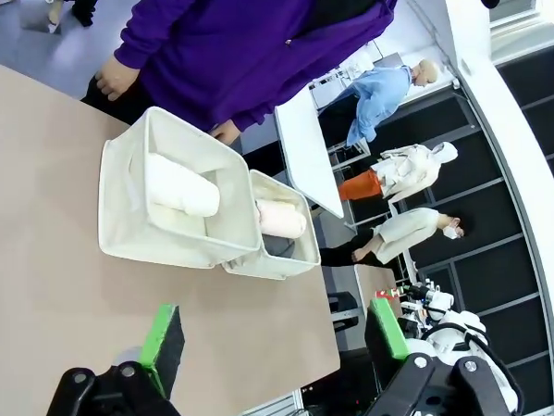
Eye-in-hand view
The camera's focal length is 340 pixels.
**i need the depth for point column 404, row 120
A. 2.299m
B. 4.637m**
B.

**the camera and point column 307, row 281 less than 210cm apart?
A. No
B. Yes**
B.

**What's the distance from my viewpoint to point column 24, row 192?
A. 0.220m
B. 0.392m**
B.

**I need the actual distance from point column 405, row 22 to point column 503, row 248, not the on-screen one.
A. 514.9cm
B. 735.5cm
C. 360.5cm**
C.

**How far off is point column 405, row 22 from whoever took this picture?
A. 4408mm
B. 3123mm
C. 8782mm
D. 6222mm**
A.

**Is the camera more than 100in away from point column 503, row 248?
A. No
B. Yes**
B.

